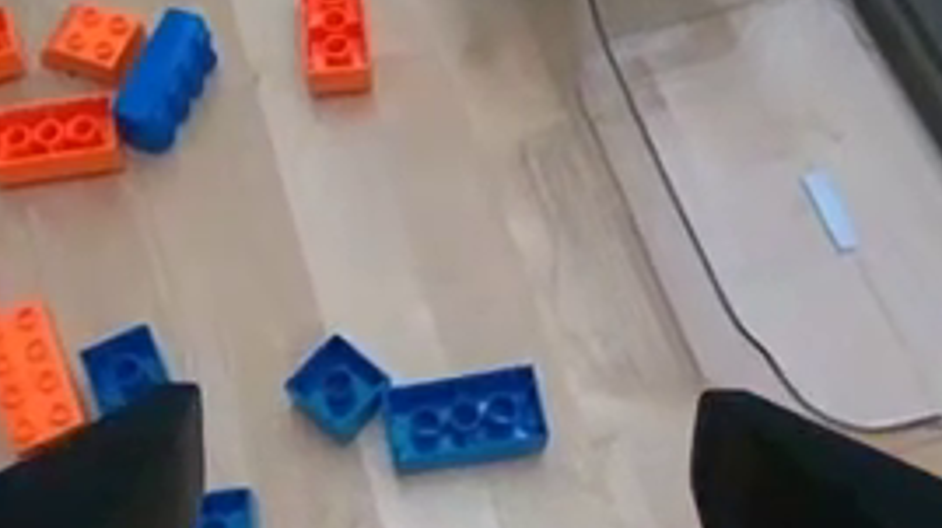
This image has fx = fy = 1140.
Query: A crop window is centered on the orange block at (50, 138). To re-center it on the blue block at (463, 417), which way should it slide, right or left?
Result: Right.
Query: If you extend the line from the orange block at (50, 138) through the blue block at (463, 417) beyond the blue block at (463, 417), does it keep heading left or right horizontally?
Result: Right.
